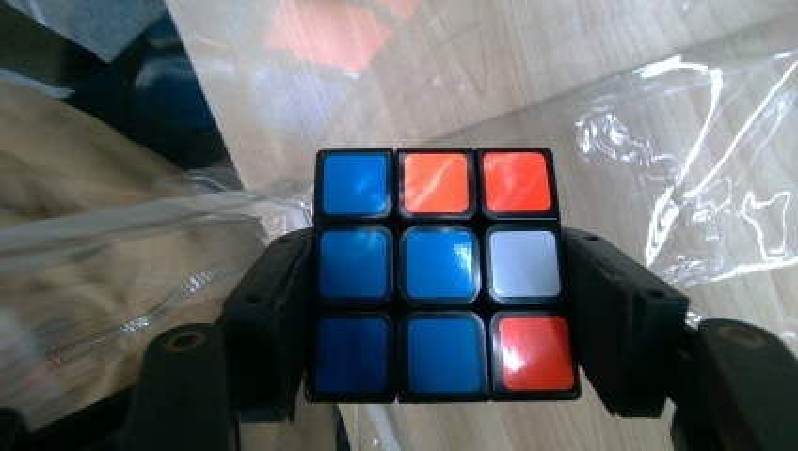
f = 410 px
teleop here, will the puzzle cube @ [445, 273] fit between the pads at 2.3 cm open?
1: No
2: Yes
1

What's the camera depth reading for the puzzle cube @ [445, 273]?
1: 8.9 cm
2: 4.2 cm
3: 2.0 cm
4: 0.9 cm
1

